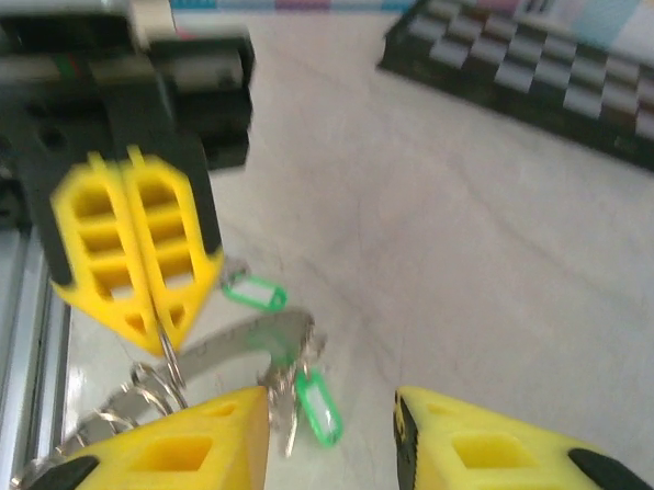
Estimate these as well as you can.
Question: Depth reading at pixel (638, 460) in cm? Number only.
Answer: 28

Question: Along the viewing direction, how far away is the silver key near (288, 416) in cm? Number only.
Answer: 27

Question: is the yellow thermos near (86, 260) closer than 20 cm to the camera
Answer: Can't see any yellow thermos.

